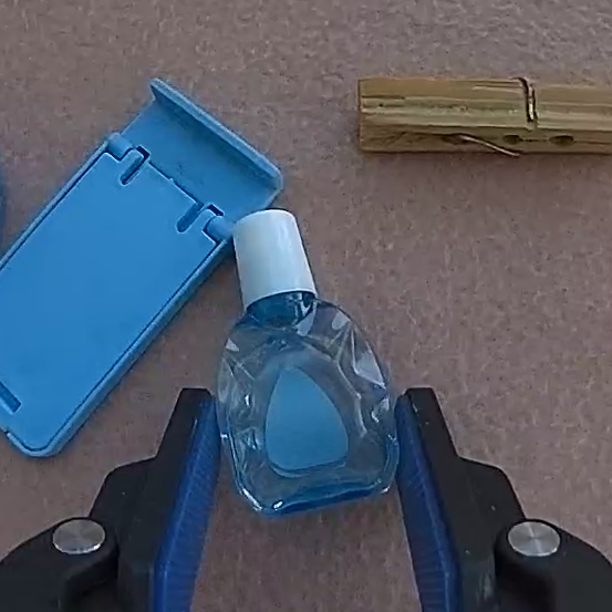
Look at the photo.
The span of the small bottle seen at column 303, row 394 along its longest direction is 0.054 metres.
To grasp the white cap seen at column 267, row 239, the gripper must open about 0.013 metres.
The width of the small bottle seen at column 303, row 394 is 0.027 metres.
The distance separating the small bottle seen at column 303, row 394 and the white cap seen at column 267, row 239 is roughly 0.030 metres.
